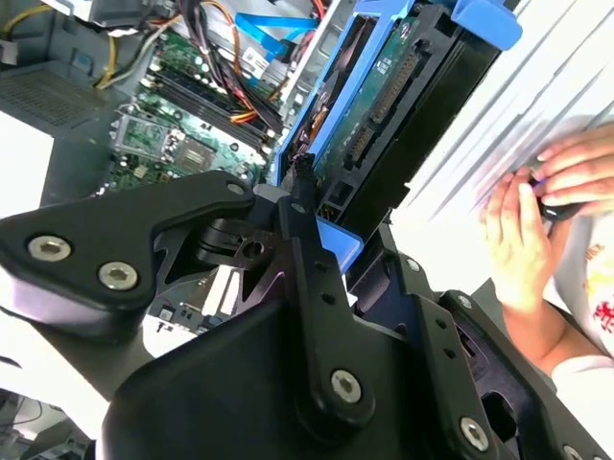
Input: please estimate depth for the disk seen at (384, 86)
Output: 12cm, roughly.
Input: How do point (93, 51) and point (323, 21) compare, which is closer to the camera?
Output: Pretty sure it's point (323, 21).
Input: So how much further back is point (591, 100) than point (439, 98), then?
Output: 32cm.
